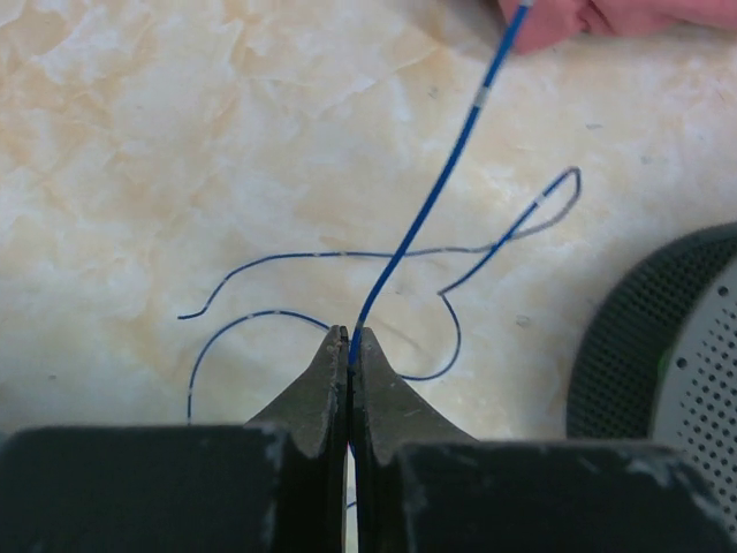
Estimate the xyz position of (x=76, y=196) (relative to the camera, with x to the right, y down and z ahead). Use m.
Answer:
(-0.143, -0.039, 0.238)

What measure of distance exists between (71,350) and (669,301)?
28.1cm

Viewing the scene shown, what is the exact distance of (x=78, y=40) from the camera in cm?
24.2

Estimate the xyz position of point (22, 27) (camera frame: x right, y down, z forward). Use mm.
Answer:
(-174, -125, 241)

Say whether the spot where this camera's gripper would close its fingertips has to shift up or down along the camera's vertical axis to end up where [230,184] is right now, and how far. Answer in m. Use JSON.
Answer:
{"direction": "up", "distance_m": 0.064}

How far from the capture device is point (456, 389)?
24.2 cm

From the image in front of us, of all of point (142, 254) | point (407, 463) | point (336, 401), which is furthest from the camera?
point (142, 254)

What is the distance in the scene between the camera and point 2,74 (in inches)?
9.42

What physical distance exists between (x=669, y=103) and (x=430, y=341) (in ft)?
0.567

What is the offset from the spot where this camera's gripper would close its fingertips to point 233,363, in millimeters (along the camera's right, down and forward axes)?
(-60, 22, 88)

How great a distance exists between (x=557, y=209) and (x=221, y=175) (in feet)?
0.549

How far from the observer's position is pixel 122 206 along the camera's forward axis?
239 millimetres

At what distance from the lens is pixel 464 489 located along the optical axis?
1.23 inches

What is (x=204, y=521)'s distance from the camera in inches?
1.16

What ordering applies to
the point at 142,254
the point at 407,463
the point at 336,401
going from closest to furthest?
the point at 407,463 → the point at 336,401 → the point at 142,254

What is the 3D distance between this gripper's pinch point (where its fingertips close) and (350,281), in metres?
0.095

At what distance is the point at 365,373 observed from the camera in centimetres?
10.5

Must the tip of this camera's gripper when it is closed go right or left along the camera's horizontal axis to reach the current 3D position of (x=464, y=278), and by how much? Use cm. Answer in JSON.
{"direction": "right", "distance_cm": 5.2}

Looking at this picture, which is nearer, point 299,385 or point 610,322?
point 299,385

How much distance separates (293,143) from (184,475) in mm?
229

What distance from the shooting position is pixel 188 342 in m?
0.236

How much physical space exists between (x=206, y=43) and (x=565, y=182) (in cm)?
19.3

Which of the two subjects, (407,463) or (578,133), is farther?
(578,133)

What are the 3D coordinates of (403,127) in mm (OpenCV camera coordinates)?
(17, -74, 248)

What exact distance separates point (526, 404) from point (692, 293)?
0.089 m

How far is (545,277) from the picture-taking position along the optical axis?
0.248 metres
